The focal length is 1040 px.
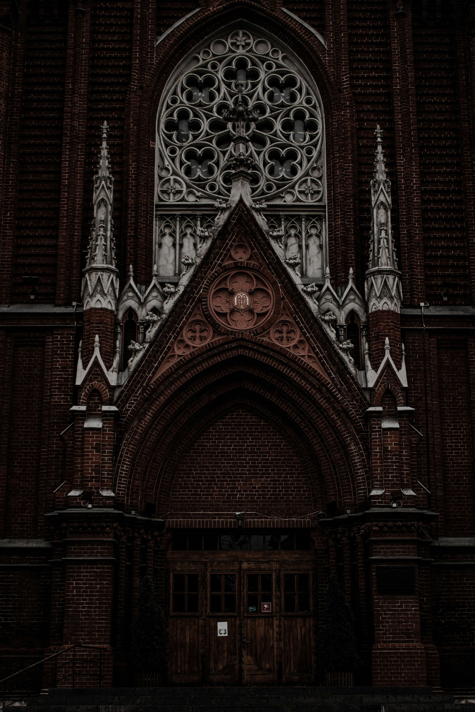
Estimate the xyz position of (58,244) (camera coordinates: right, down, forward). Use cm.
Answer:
(-394, -246, 2283)

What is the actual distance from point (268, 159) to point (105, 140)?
3.97 meters

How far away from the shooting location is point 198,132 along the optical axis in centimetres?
2439

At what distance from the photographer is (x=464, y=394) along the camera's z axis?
22135 millimetres

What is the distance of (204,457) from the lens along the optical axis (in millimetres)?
21868

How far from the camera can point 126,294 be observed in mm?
21844

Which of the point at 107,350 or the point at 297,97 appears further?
the point at 297,97

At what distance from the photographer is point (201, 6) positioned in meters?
25.0

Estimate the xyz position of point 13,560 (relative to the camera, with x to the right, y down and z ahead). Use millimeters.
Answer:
(-4465, 4080, 20724)

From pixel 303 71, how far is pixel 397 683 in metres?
14.3

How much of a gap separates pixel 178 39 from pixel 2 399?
9679 mm

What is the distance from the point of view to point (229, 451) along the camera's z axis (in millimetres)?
21929

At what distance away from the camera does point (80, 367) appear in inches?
811

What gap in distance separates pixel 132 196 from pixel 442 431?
8.54 meters

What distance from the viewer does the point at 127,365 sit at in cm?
2122

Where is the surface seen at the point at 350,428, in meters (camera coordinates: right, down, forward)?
(2.25, 1.44, 20.75)

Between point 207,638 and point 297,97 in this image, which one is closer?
point 207,638

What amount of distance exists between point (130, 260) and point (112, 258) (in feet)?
3.90

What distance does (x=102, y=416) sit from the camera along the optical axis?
2023 cm

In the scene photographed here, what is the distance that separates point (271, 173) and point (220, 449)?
673cm

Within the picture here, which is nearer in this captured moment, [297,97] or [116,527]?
[116,527]
